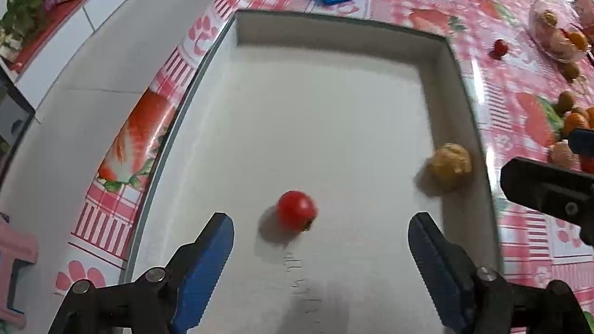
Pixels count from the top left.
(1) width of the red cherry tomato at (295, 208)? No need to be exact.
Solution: 2 cm
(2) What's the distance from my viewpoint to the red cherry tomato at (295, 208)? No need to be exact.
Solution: 15 cm
